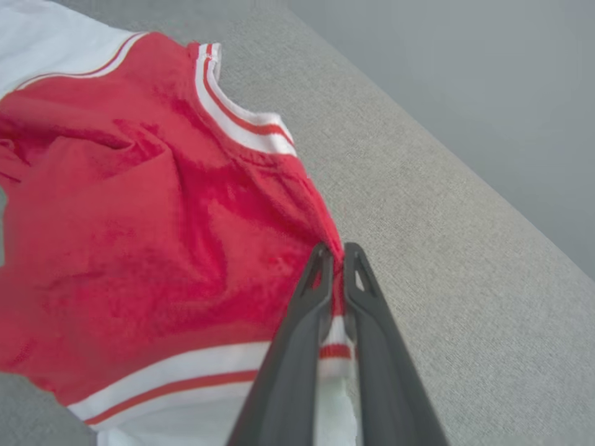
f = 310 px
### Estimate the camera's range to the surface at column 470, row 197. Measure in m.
Roughly 0.299 metres from the viewpoint.

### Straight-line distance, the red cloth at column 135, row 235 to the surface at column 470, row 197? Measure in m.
roughly 0.298 metres

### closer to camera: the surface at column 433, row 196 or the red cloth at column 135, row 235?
The red cloth at column 135, row 235, it seems.

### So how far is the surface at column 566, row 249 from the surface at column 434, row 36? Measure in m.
Estimated: 0.428 metres.

